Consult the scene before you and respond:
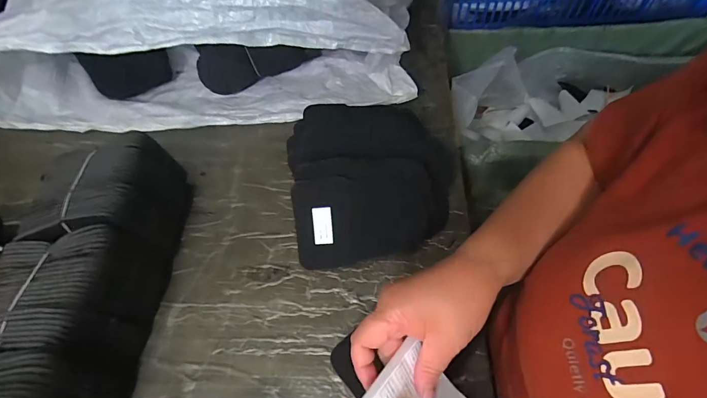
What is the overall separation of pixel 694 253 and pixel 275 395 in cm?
35.4

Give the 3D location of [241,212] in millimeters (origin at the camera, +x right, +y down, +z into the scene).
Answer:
(-145, 18, 486)

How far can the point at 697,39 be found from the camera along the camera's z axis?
771 mm

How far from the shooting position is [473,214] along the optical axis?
0.732 m

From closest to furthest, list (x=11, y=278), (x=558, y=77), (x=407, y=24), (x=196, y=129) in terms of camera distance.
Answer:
(x=11, y=278) < (x=196, y=129) < (x=407, y=24) < (x=558, y=77)

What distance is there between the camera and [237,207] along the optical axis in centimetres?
49.0

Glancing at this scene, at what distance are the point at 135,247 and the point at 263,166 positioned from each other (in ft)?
0.616

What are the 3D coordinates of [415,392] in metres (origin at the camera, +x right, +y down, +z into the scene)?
(0.047, 0.150, 0.283)

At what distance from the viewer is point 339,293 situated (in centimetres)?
41.8

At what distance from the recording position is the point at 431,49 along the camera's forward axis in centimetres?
60.9

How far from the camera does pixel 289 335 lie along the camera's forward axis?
398mm

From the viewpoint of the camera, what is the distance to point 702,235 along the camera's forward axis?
0.622 feet

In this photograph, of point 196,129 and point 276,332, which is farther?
point 196,129

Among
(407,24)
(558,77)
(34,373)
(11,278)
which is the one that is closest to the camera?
(34,373)

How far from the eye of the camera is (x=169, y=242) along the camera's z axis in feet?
1.468

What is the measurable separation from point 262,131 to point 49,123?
323 mm

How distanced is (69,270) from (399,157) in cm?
34.4

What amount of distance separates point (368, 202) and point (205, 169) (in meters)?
0.253

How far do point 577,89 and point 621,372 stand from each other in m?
0.830

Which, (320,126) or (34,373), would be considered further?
(320,126)

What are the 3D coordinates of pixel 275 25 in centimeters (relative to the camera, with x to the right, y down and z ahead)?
(-8.2, -18.1, 39.6)

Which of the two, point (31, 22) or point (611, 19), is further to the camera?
point (611, 19)

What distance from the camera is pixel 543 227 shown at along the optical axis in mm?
312
